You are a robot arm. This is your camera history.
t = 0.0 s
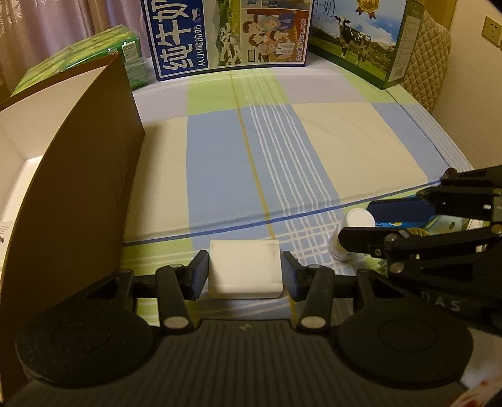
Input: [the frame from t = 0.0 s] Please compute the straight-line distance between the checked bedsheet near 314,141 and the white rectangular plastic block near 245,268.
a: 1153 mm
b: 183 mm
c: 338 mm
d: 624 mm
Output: b
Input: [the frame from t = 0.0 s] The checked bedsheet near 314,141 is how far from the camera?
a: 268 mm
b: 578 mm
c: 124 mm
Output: a
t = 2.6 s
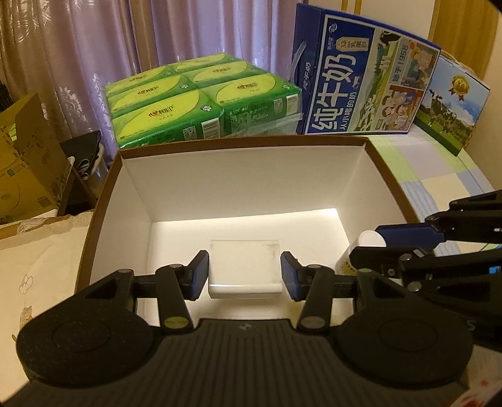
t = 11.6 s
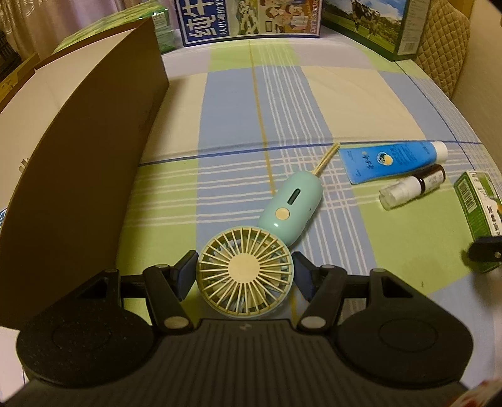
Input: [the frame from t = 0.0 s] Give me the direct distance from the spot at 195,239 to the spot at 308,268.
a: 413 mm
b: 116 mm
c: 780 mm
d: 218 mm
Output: b
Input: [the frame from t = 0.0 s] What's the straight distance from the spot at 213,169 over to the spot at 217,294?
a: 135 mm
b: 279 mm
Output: a
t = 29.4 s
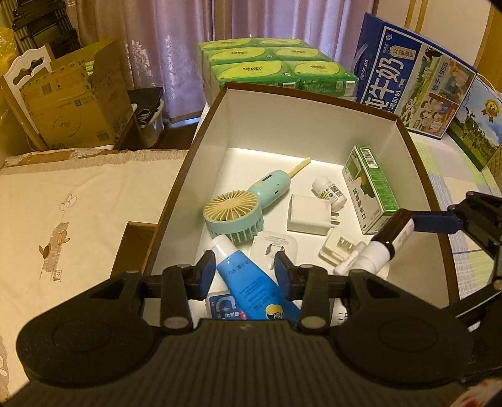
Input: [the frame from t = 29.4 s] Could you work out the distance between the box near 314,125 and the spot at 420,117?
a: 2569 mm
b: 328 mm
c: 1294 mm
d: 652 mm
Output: b
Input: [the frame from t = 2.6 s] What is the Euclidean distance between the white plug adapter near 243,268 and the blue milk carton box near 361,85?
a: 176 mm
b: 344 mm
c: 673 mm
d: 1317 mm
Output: b
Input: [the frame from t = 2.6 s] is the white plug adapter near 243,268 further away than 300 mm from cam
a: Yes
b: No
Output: b
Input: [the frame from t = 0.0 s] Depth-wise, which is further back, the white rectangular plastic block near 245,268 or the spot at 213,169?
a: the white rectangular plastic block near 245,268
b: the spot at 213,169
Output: b
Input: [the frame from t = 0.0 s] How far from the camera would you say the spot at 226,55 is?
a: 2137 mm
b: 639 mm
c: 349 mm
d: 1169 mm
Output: c
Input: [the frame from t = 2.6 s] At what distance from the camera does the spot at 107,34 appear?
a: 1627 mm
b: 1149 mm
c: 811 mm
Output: c
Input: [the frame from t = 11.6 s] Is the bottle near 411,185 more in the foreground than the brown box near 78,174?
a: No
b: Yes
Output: a
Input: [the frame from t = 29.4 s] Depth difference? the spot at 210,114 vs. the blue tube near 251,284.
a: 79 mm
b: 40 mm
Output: b
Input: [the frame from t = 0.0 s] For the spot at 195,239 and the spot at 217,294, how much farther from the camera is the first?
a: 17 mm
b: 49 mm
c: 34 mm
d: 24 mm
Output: b
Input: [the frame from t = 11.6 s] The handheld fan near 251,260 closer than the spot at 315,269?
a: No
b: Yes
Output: a
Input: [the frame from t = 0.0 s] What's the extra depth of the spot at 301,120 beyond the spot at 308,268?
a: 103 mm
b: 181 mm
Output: b
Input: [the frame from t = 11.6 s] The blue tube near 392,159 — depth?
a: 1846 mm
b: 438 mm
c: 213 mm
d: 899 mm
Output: c
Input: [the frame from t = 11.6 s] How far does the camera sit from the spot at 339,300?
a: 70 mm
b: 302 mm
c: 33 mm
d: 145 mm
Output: a
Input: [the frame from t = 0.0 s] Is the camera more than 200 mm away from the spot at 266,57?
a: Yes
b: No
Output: a
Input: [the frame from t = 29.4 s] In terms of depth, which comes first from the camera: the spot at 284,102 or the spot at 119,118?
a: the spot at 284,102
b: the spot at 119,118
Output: a
